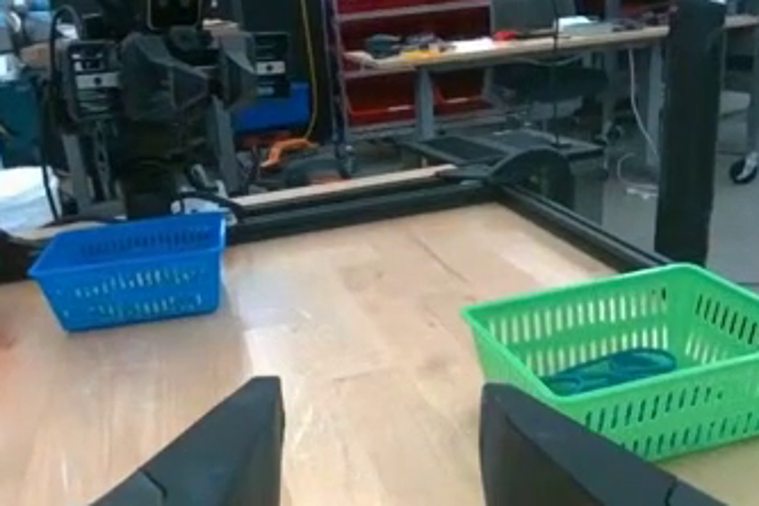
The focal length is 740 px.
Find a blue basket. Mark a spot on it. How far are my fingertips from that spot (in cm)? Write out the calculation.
Where the fingertips would meet: pixel (391, 409), depth: about 10.9 cm
Blue basket: pixel (124, 274), depth: about 56.8 cm
Ahead = object depth - fingertip depth = 56.8 - 10.9 = 45.9 cm
Right of the fingertips: about -16.0 cm
Down from the fingertips: about -2.5 cm
Distance = sqrt(ahead^2 + right^2 + down^2) = sqrt(45.9^2 + (-16.0)^2 + (-2.5)^2) = 48.7 cm
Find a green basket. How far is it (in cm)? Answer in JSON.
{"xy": [675, 400], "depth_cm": 33.8}
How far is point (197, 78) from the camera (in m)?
0.505
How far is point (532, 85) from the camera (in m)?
3.668
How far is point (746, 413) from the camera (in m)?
0.357
